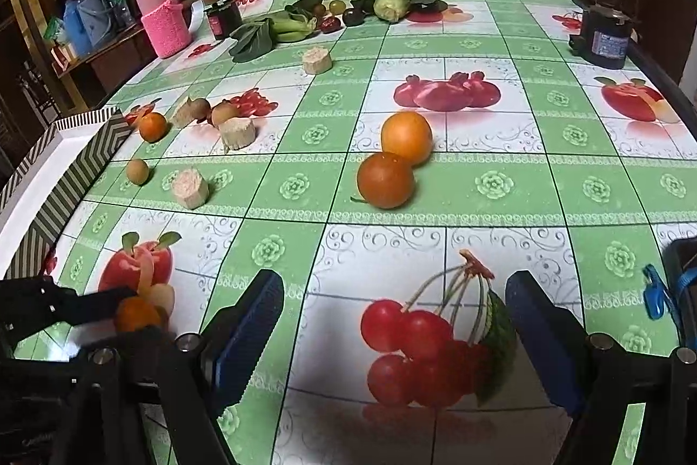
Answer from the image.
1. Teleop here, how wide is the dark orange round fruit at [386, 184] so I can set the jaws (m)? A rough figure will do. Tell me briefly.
Best guess: 0.03 m.
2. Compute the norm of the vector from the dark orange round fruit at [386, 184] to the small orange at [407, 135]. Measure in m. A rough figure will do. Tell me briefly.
That's roughly 0.04 m.
